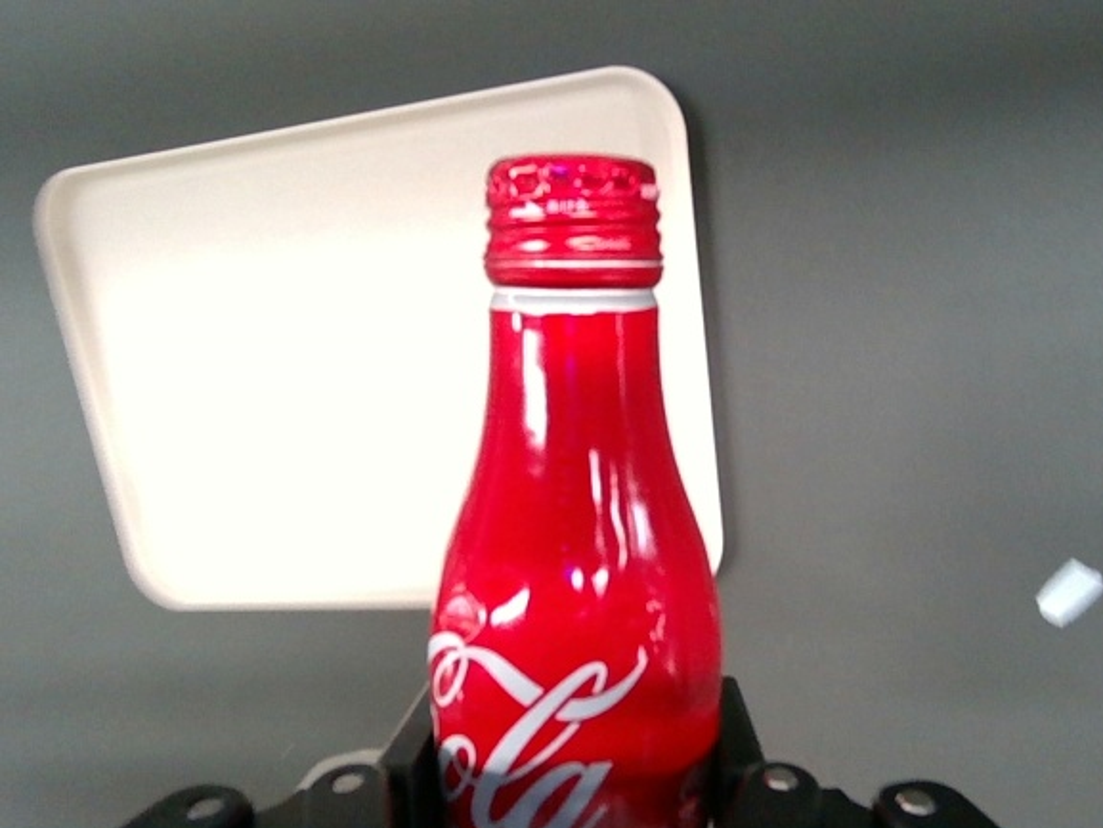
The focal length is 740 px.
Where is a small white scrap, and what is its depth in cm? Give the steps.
Pixel: (1071, 593)
Edges: (1044, 618), (1094, 568)
Size in pixels = sqrt((1094 - 1044)**2 + (618 - 568)**2) = 71 px
Real size ~ 3.4 cm
Distance = focal length * real size / size in pixels = 740 * 3.4 / 71 = 35.4 cm
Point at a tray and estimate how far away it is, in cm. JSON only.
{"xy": [289, 364], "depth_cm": 41.6}
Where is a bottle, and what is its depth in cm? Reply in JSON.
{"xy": [576, 572], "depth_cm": 10.4}
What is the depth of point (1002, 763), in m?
0.385
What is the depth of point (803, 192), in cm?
34.3
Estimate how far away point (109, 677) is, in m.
0.500
